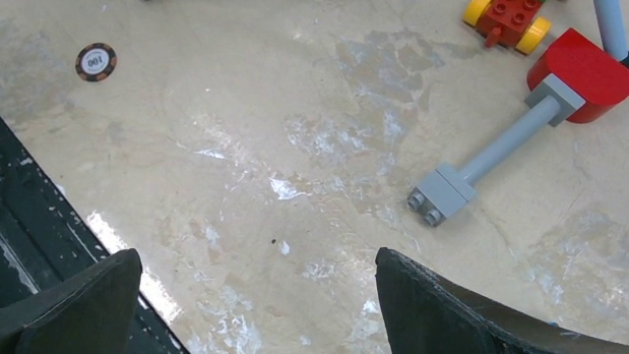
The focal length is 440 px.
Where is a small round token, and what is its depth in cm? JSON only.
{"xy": [97, 57], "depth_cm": 41.1}
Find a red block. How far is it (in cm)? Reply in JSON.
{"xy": [575, 59], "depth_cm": 32.0}
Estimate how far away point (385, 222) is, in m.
0.341
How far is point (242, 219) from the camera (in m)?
0.356
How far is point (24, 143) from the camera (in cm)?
40.0
